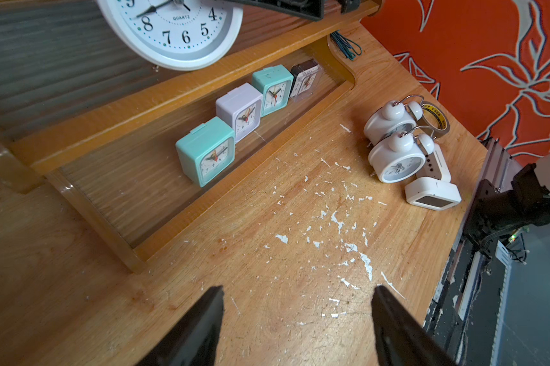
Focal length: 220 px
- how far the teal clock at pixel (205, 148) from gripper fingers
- 0.187 m
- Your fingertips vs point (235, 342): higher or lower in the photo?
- higher
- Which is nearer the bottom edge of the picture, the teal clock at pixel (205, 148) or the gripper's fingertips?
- the gripper's fingertips
